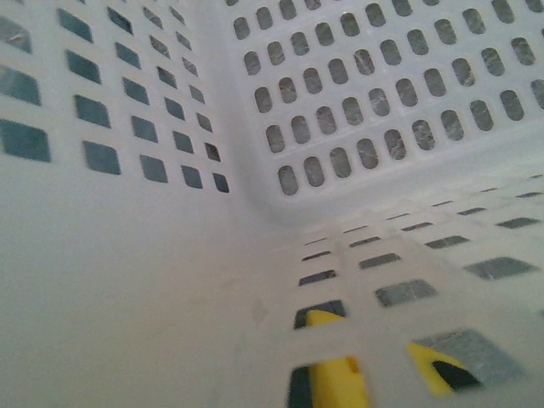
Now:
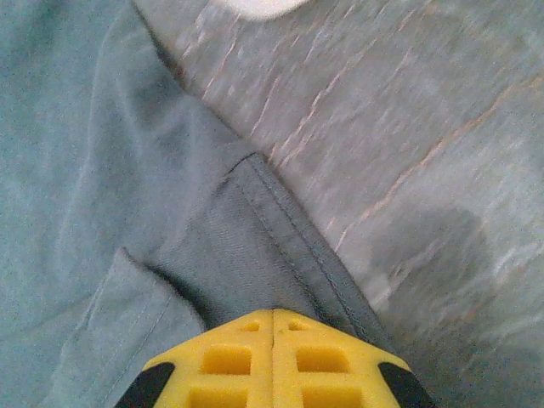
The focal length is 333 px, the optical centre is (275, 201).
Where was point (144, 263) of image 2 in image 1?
out of view
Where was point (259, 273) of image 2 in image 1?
out of view
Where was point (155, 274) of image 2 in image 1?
out of view
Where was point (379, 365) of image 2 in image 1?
on the gripper
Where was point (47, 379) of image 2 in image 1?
out of view
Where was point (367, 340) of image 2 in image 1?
on the gripper
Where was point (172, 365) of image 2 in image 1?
on the gripper
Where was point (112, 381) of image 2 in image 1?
out of view
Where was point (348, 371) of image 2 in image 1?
on the gripper
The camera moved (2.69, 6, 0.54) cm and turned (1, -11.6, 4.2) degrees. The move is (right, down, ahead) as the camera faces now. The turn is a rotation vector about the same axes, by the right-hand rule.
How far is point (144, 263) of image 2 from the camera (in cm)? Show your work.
In image 1: out of view, so can't triangulate
Depth by eye: about 12.3 cm
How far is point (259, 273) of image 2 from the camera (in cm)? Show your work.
In image 1: out of view, so can't triangulate
Depth by eye: about 10.0 cm
